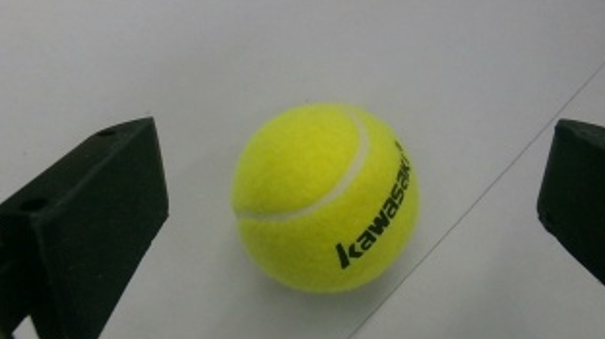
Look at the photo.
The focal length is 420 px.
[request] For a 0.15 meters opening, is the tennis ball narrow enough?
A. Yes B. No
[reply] A.
